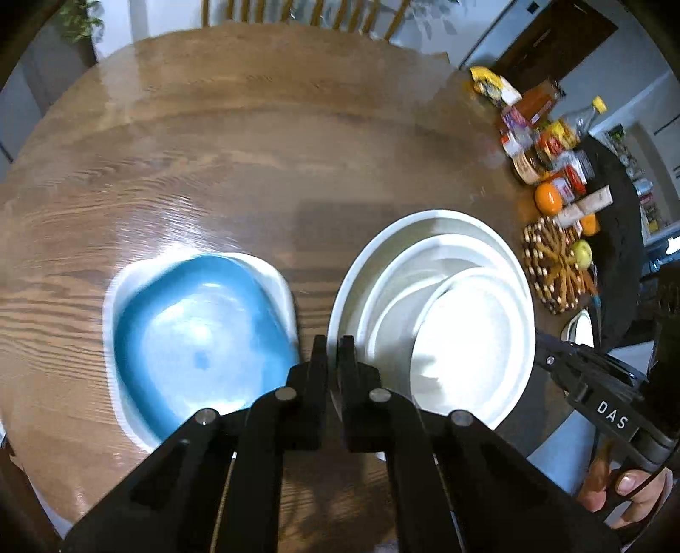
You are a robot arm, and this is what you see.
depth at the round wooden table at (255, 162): 0.230 m
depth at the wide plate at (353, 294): 0.119 m
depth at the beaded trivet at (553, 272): 0.293 m
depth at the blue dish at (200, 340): 0.169 m
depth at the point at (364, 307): 0.126 m
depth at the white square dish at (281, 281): 0.186 m
